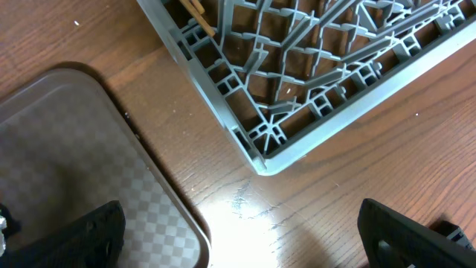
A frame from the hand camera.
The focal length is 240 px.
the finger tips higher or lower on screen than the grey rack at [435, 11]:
Lower.
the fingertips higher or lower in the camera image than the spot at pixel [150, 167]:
Lower.
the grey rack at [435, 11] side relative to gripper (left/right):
Right.
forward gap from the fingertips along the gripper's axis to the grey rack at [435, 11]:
213 mm.
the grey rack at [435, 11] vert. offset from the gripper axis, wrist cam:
Up: 83 mm.
